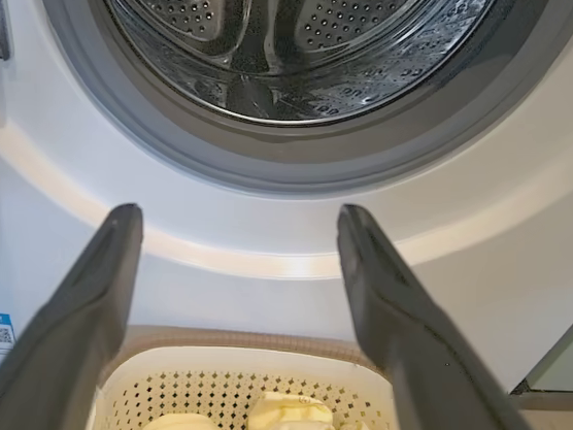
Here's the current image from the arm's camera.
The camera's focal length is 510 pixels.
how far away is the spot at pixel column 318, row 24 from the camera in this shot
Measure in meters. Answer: 0.66 m.
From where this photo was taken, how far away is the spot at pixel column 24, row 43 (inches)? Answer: 12 in.
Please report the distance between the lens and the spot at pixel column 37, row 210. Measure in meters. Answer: 0.37 m.
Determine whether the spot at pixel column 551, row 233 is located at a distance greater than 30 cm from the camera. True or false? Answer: True.
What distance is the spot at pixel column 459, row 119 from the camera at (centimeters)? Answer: 36 cm.
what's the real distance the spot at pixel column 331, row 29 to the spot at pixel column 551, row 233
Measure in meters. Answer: 0.39 m.
